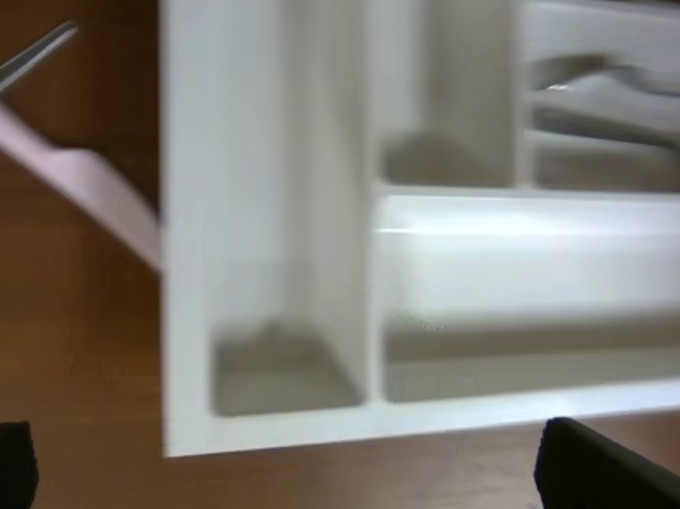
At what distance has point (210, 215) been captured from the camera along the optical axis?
0.278m

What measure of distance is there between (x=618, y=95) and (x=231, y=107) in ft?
0.842

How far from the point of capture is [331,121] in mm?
263

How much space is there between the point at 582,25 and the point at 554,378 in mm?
201

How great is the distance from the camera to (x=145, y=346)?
26.3cm

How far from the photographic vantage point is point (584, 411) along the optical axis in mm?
284

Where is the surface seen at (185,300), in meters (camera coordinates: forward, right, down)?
(0.220, -0.065, 0.019)

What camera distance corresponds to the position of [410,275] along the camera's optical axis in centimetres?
31.1

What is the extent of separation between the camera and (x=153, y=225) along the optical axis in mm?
266

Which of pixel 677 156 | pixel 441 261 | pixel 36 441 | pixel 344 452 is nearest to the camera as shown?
pixel 36 441

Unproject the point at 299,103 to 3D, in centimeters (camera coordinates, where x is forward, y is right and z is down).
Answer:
(29.2, -2.3, -8.3)

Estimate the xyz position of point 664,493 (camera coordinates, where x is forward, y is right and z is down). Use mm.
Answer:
(69, 40, 30)

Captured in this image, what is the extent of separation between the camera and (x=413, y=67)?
1.062ft

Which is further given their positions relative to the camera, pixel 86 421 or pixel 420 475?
pixel 420 475

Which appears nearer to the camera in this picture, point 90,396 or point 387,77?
point 90,396

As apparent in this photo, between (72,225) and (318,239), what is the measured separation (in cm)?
12.4

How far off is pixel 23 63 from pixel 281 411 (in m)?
0.211

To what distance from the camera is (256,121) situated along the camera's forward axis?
290 mm

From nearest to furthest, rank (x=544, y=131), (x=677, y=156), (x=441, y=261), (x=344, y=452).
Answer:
(x=344, y=452) → (x=441, y=261) → (x=544, y=131) → (x=677, y=156)

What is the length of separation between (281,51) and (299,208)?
8.9 centimetres

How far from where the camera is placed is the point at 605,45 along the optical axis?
337 mm

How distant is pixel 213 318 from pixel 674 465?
1.048ft
